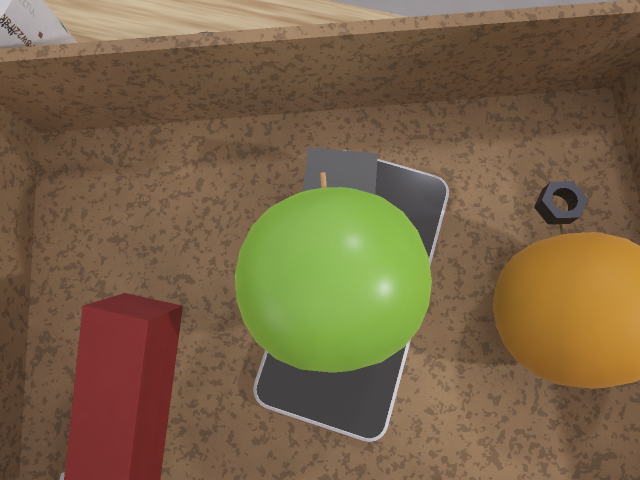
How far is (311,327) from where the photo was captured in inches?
6.41

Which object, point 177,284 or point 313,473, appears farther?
point 177,284

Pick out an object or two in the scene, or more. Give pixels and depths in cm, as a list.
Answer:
- nut [568,194]: 23.1 cm

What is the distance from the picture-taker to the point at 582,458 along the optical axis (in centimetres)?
24.6

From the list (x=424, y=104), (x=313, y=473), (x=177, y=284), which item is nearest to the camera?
(x=313, y=473)

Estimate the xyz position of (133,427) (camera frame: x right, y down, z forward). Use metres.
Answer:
(-0.078, 0.078, 0.192)

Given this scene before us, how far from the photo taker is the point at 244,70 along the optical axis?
0.244 metres

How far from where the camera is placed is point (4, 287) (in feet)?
0.809

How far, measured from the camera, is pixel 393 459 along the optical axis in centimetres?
24.7

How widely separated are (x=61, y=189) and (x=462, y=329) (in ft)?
0.834

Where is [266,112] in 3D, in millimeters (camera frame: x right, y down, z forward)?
(-34, -80, 289)

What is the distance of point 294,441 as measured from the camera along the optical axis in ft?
0.817

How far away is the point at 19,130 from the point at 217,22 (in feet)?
0.465

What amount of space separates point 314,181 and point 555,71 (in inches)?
6.38

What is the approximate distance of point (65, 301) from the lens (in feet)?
0.875

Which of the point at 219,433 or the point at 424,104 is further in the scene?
the point at 424,104

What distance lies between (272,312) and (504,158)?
192mm

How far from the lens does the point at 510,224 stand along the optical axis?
275 millimetres
